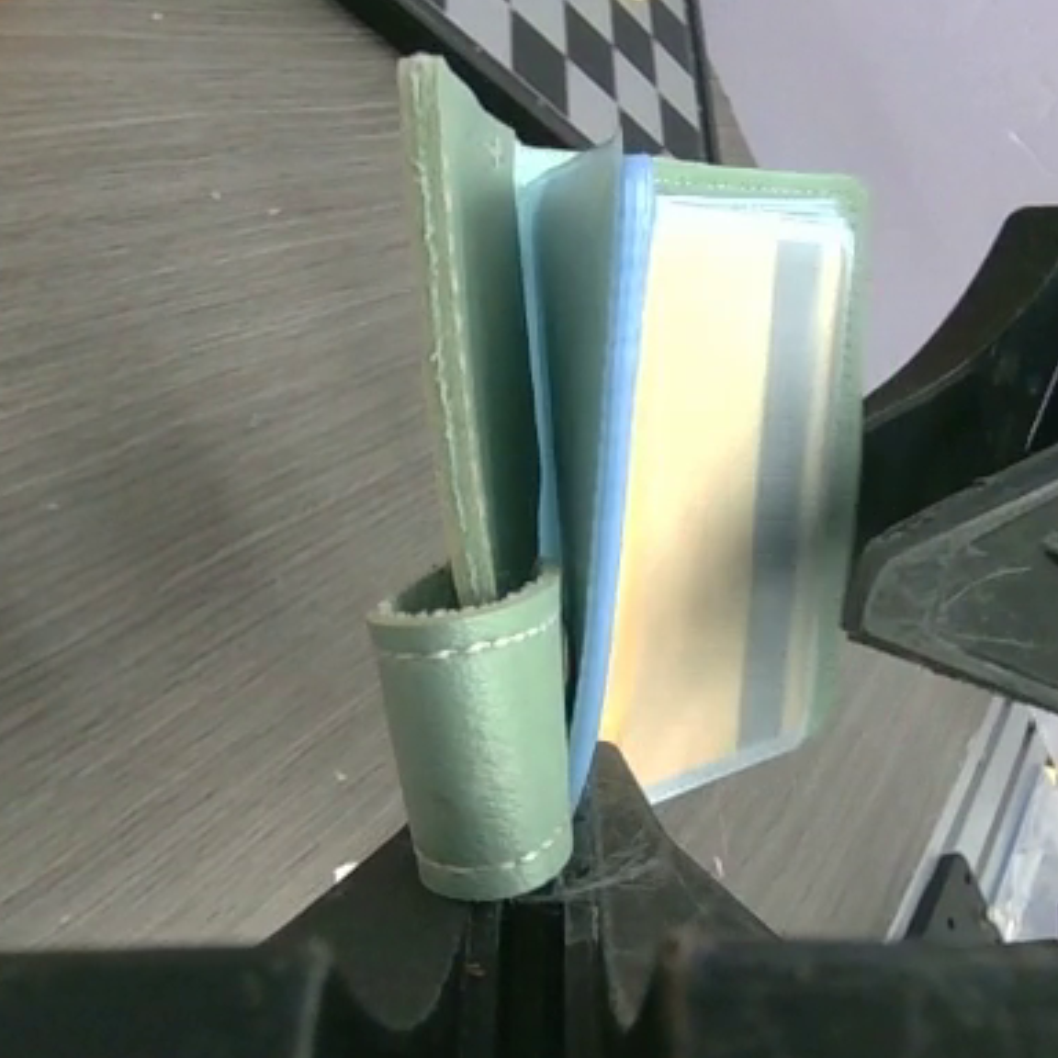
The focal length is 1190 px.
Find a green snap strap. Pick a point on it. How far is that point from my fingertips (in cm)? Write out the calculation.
Where the fingertips would meet: at (528, 759), depth ≈ 14.9 cm
Green snap strap: at (469, 662), depth ≈ 8.9 cm
Ahead = object depth - fingertip depth = 8.9 - 14.9 = -6.0 cm
Right of the fingertips ≈ -0.3 cm
Down from the fingertips ≈ -1.5 cm
Distance = √(ahead² + right² + down²) = √((-6.0)² + (-0.3)² + (-1.5)²) = 6.2 cm
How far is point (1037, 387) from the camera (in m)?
0.24
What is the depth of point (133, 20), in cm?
34.6
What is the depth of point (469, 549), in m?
0.10
